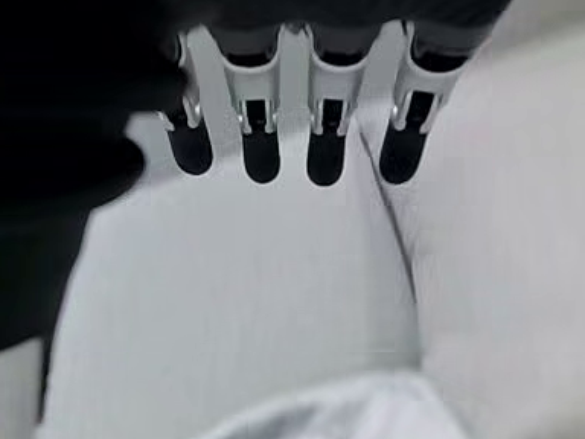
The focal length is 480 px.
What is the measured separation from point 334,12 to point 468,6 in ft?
0.071

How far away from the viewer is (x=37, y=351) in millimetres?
63

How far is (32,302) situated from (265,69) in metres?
0.106

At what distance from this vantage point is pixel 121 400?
40.9 cm

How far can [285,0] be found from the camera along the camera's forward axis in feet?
0.246

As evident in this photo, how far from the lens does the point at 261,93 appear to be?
0.158 metres

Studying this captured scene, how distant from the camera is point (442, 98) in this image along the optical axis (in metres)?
0.149

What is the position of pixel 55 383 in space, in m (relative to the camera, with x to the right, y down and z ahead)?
(-0.219, 0.151, 0.428)

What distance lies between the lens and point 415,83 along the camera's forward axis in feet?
0.462

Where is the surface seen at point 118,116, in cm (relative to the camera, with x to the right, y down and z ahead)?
(-2.1, -1.2, 5.7)

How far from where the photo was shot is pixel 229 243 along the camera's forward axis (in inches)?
18.80

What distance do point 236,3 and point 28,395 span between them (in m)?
0.064

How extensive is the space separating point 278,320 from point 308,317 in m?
0.028

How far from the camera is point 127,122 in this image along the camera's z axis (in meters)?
0.062

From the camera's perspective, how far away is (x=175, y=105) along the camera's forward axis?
6.5 centimetres

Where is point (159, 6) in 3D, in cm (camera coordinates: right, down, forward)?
(-1.5, -2.3, 5.5)
